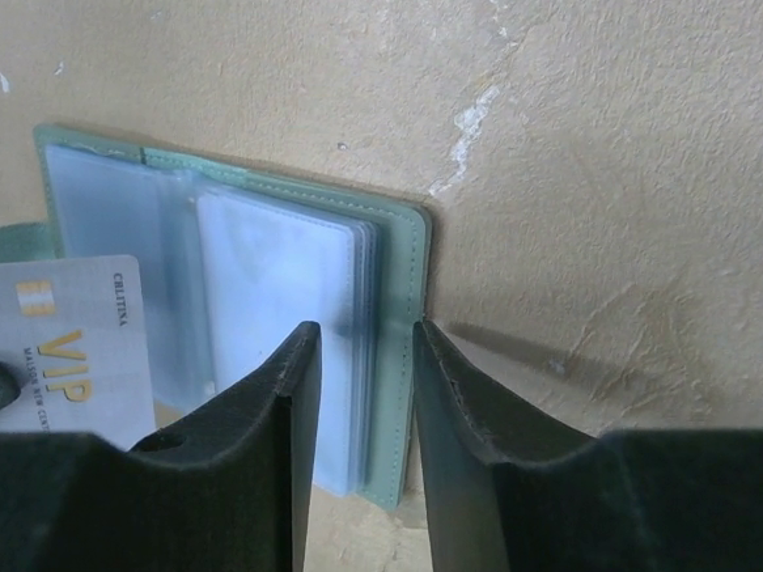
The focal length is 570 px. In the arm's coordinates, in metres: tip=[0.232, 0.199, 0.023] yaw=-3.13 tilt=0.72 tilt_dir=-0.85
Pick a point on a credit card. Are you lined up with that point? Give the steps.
Credit card: at (47, 316)
Going straight down, the gripper lands at: (384, 317)
Offset right in the picture ≈ -0.088 m
Offset up in the picture ≈ -0.002 m
Picture right, in the arm's axes = (cos(yaw), sin(yaw)) = (cos(-3.13), sin(-3.13)) = (-1.000, -0.012)
Picture up, in the arm's axes = (-sin(yaw), cos(yaw)) = (0.012, -1.000)
Move = offset right * picture right + offset up * picture up = -0.088 * (-1.000, -0.012) + (-0.002) * (0.012, -1.000) = (0.088, 0.003) m
New position = tip + move = (0.232, 0.199) + (0.088, 0.003) = (0.320, 0.202) m
Length of the move = sqrt(0.088^2 + 0.003^2) = 0.088 m
Lined up (within 0.02 m)? 0.088 >= 0.02, so no
